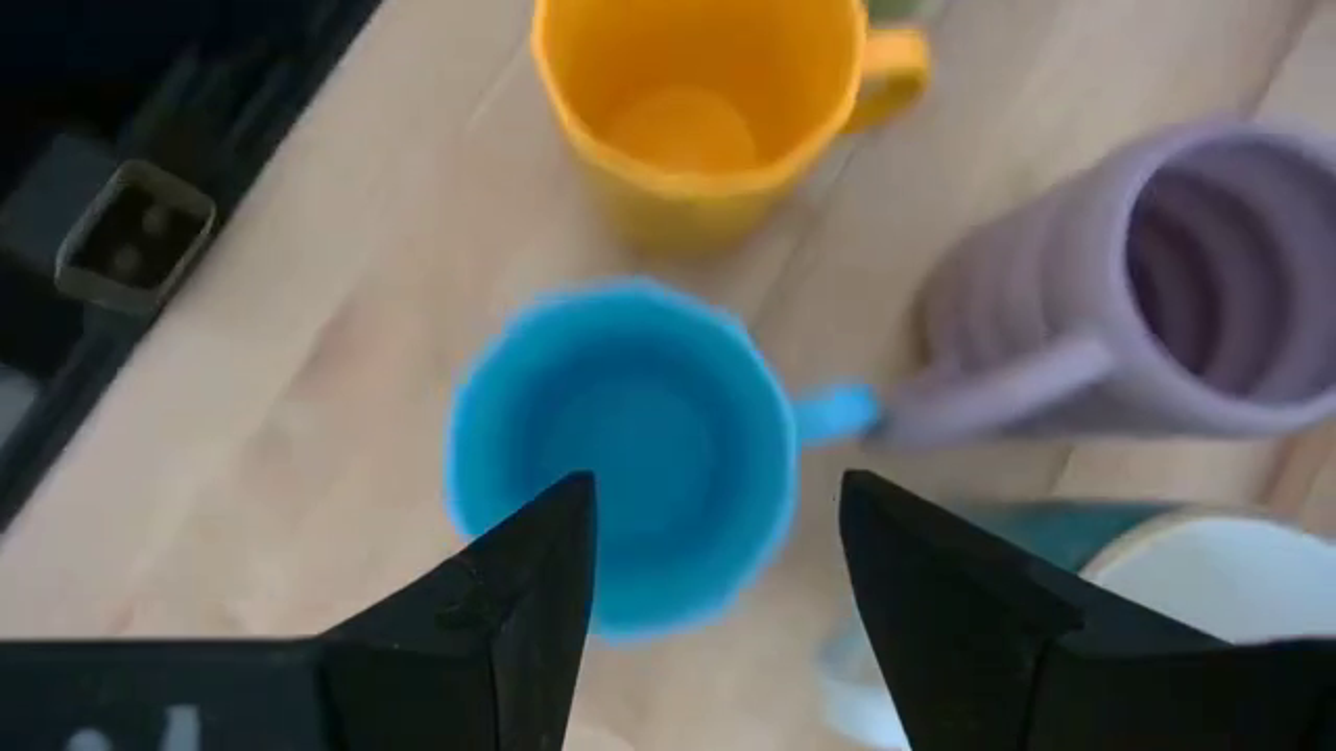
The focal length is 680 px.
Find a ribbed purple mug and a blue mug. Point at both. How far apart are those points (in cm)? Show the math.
Ribbed purple mug: pixel (1190, 282), depth ≈ 22.5 cm
Blue mug: pixel (623, 451), depth ≈ 24.4 cm
Difference in the image plane ≈ 20.1 cm
Depth difference = 24.4 − 22.5 = 1.9 cm
Total distance = √(difference in the image plane² + depth difference²) = √(20.1² + 1.9²) = 20.2 cm
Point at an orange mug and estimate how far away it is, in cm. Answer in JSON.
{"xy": [700, 105], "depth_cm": 27.1}
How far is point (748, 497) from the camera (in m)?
0.194
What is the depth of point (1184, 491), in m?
0.268
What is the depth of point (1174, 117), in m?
0.282
